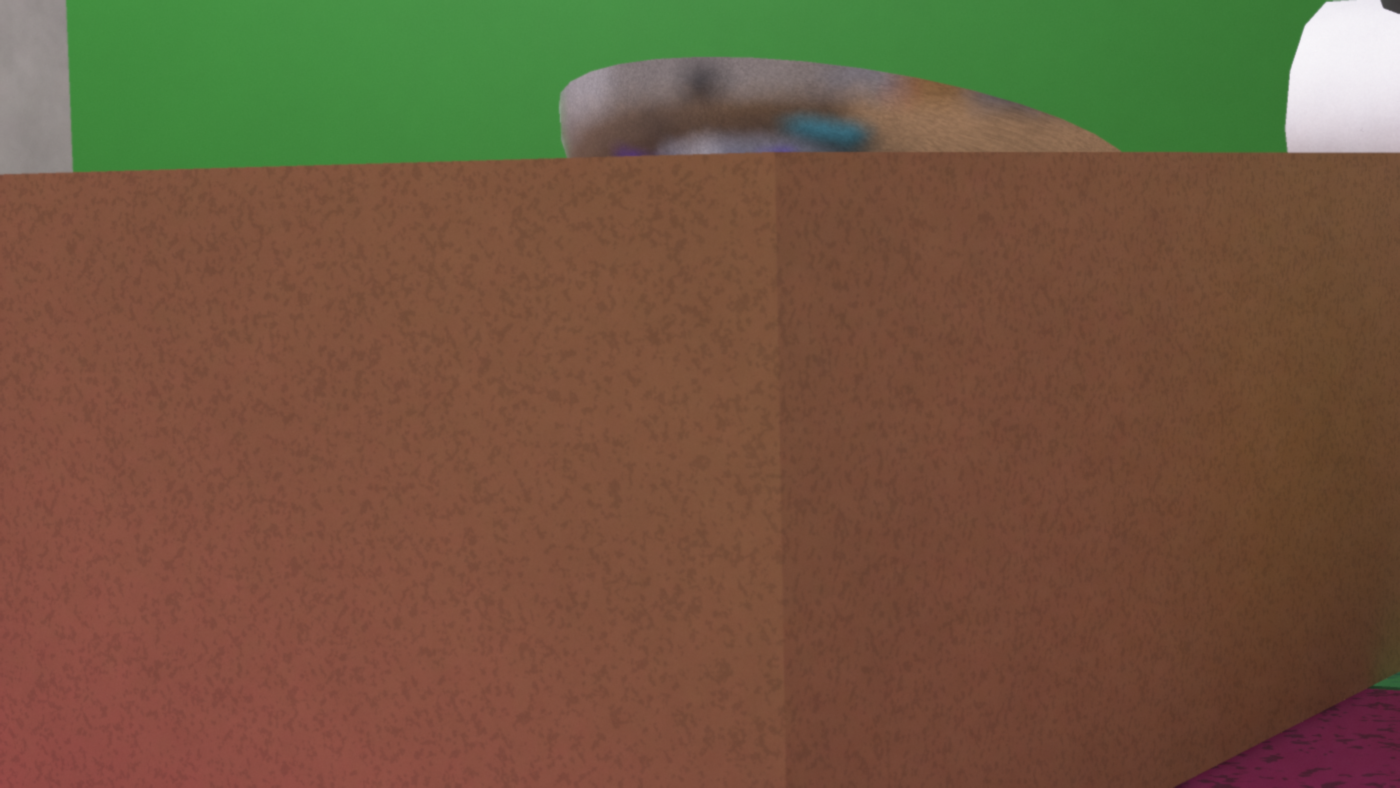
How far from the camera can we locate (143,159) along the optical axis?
1.367 metres

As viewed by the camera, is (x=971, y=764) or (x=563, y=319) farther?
(x=971, y=764)

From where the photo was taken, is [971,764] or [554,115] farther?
[554,115]

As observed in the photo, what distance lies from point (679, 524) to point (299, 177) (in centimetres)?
9.0

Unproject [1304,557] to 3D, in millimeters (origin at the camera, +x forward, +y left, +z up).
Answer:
(534, -128, -35)

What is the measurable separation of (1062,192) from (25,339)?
183 millimetres

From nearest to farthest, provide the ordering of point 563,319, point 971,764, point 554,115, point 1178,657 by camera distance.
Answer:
point 563,319, point 971,764, point 1178,657, point 554,115

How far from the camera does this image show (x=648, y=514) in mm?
374

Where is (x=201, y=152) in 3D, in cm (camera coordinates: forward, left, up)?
(136.2, 26.8, 13.0)

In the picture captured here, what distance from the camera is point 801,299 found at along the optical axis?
1.193ft

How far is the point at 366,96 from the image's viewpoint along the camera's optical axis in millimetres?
1343

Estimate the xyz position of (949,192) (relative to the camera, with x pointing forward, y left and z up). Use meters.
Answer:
(0.399, -0.039, 0.032)

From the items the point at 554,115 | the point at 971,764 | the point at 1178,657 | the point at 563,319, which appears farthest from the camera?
the point at 554,115

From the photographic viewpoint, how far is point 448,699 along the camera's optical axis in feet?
1.307

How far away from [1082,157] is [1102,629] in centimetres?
8.4

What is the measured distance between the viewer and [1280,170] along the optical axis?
51.6 cm

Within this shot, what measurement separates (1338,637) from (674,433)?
0.237 m

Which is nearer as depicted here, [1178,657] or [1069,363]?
[1069,363]

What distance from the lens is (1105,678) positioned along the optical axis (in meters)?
0.453

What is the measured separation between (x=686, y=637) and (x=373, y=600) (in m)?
0.061

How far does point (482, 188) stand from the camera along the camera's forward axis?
386 millimetres

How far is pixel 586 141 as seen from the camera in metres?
0.562

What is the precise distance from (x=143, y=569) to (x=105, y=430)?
0.99 inches
